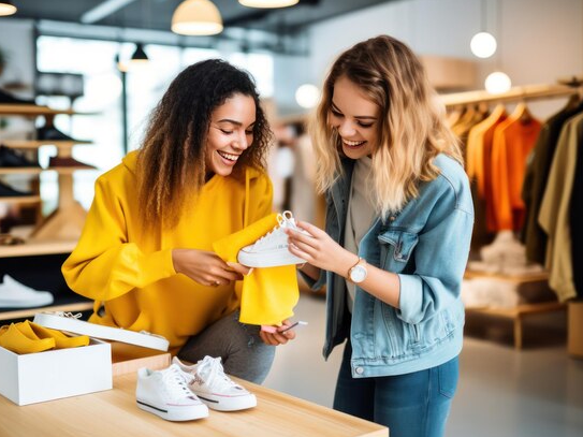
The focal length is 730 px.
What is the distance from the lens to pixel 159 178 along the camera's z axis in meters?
2.26

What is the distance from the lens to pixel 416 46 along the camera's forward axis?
8621mm

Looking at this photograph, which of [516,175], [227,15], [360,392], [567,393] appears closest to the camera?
[360,392]

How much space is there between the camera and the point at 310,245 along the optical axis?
1843 millimetres

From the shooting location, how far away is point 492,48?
581cm

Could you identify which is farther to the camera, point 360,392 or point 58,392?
point 360,392

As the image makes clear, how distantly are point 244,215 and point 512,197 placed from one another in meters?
3.61

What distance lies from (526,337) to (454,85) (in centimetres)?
271

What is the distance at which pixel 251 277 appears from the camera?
2104mm

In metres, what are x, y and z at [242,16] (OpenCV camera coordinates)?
(-0.73, -2.97, 10.81)

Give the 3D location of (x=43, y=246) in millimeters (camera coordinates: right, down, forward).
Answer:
(-1445, 163, 4279)

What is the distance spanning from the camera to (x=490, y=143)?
563 cm

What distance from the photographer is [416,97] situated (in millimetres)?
1955

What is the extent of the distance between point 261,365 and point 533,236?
295 centimetres

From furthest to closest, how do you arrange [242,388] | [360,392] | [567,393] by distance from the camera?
[567,393], [360,392], [242,388]

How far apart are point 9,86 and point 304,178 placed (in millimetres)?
5379

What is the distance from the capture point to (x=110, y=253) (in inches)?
85.2

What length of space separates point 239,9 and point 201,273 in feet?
29.1

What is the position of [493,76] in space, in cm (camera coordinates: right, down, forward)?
(157, -110, 569)

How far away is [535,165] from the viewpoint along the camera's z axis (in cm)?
487

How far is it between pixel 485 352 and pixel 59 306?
9.50 ft

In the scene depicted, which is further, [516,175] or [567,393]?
[516,175]

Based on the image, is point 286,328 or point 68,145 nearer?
point 286,328
